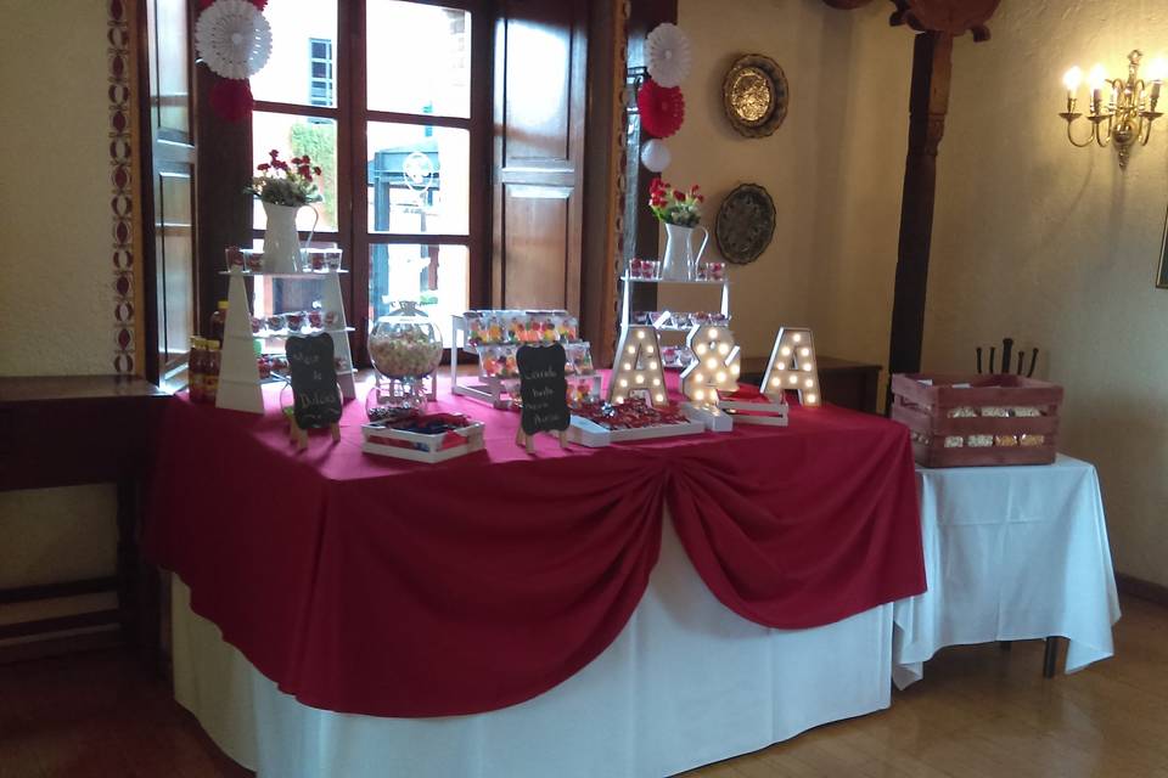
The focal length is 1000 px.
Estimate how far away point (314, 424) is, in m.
2.533
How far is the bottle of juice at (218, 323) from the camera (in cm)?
306.2
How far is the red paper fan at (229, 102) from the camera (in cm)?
311.7
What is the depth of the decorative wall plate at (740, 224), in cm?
481.6
